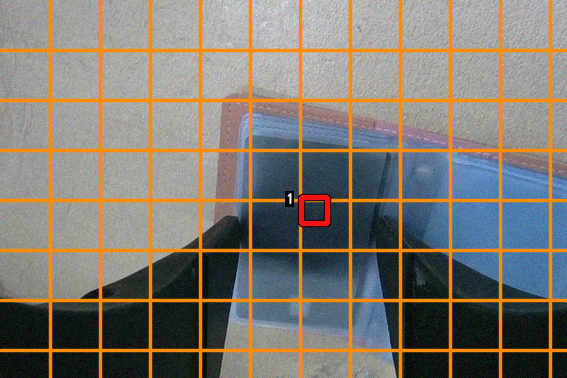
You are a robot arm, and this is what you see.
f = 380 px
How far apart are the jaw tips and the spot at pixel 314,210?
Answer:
0.7cm.
